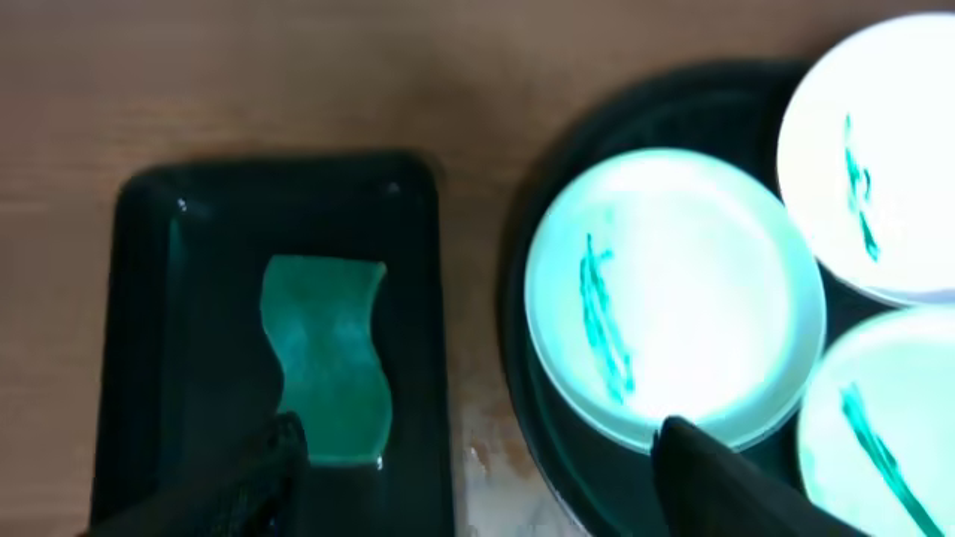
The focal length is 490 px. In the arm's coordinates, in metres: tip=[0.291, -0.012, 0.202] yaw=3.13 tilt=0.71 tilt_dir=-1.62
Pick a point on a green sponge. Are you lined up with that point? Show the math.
Green sponge: pixel (329, 358)
Where the gripper would land, going straight down: (465, 409)
Error right in the picture ≈ -0.079 m
Error up in the picture ≈ 0.028 m
Picture right, in the arm's axes = (cos(yaw), sin(yaw)) = (cos(3.13), sin(3.13)) = (-1.000, 0.012)
Picture up, in the arm's axes = (-sin(yaw), cos(yaw)) = (-0.012, -1.000)
Move = error right × picture right + error up × picture up = -0.079 × (-1.000, 0.012) + 0.028 × (-0.012, -1.000) = (0.079, -0.029) m
Goal = tip + move = (0.291, -0.012) + (0.079, -0.029) = (0.370, -0.041) m
Distance to move = √(0.079² + (-0.029)²) = 0.084 m
Lined up (within 0.02 m)? 0.084 ≥ 0.02, so no
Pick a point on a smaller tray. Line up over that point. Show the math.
Smaller tray: pixel (149, 299)
Where the gripper would land, going straight down: (465, 409)
Error right in the picture ≈ -0.197 m
Error up in the picture ≈ 0.064 m
Picture right, in the arm's axes = (cos(yaw), sin(yaw)) = (cos(3.13), sin(3.13)) = (-1.000, 0.012)
Picture up, in the arm's axes = (-sin(yaw), cos(yaw)) = (-0.012, -1.000)
Move = error right × picture right + error up × picture up = -0.197 × (-1.000, 0.012) + 0.064 × (-0.012, -1.000) = (0.196, -0.066) m
Goal = tip + move = (0.291, -0.012) + (0.196, -0.066) = (0.487, -0.078) m
Distance to move = √(0.196² + (-0.066)²) = 0.207 m
Lined up before moving (within 0.02 m)? 0.207 ≥ 0.02, so no
